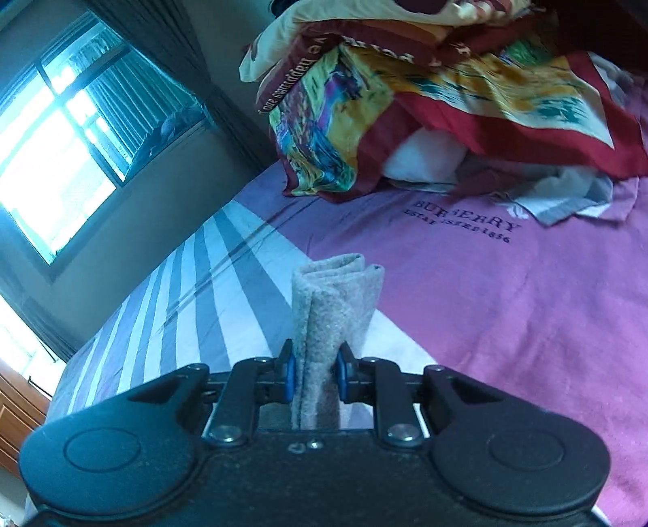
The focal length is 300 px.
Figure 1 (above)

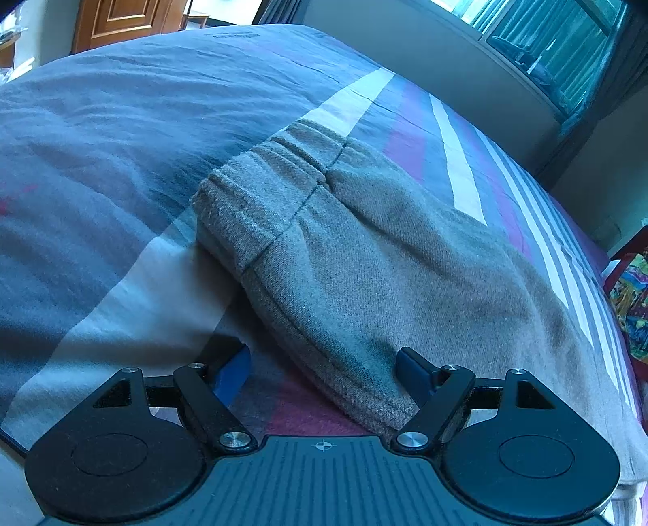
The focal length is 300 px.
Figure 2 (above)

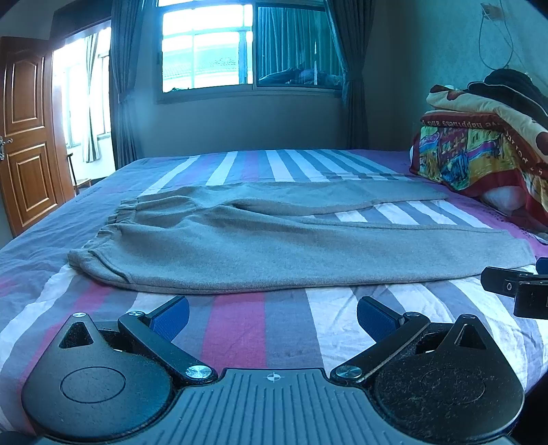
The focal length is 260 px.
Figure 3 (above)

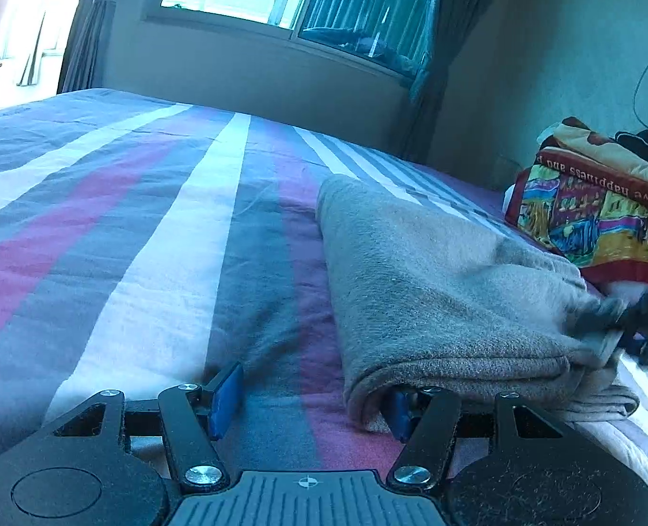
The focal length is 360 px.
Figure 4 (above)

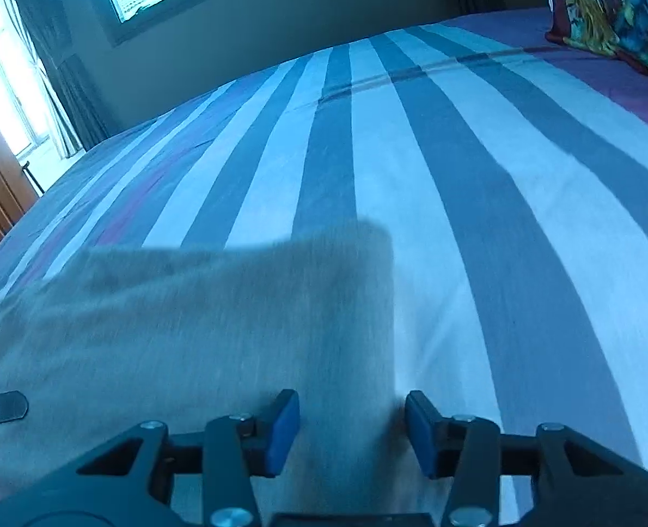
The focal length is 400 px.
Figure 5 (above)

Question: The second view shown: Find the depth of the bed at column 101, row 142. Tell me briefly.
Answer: 156 mm or so.

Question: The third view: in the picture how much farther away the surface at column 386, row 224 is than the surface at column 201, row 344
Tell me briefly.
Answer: 223 mm farther.

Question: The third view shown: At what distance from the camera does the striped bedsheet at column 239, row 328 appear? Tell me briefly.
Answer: The camera is 236 mm from the striped bedsheet at column 239, row 328.

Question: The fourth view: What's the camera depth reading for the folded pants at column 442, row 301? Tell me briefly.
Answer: The depth is 152 mm.

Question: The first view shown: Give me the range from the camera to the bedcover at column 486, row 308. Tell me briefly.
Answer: Roughly 213 mm.

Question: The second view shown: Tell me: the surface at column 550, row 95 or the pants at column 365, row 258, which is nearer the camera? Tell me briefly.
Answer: The pants at column 365, row 258 is nearer.

